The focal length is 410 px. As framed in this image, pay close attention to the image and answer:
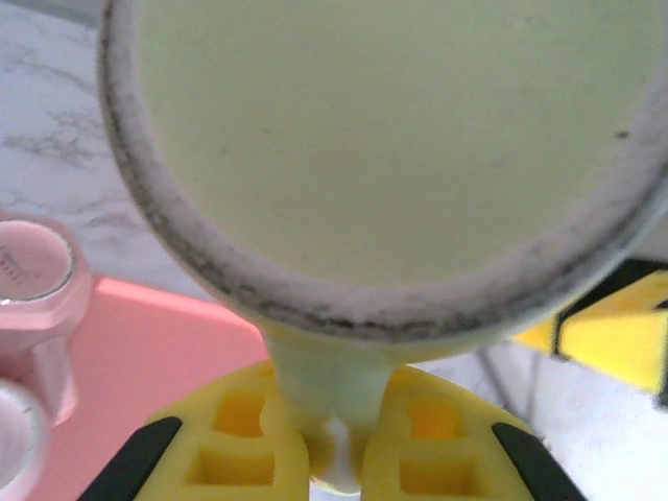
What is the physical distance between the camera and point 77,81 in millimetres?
410

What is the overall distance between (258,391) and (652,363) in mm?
169

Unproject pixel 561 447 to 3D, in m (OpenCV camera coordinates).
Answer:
(0.378, 0.328, 0.669)

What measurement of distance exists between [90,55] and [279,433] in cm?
50.8

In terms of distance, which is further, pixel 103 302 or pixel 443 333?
pixel 103 302

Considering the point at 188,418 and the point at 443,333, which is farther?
the point at 188,418

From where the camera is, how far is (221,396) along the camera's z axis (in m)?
0.071

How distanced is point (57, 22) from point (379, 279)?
1.773 feet

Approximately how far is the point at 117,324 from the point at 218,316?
8.9cm

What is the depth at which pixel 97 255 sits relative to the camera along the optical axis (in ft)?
1.127

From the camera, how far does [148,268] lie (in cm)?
36.8

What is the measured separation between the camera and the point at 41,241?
0.702 feet

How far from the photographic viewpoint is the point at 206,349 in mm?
365

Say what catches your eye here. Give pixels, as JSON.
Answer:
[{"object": "mug", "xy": [397, 147]}]

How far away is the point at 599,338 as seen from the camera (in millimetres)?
170

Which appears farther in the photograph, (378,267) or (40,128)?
(40,128)

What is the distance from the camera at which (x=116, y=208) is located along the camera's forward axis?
14.74 inches

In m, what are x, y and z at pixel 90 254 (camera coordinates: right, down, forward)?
(-0.203, 0.005, 0.340)
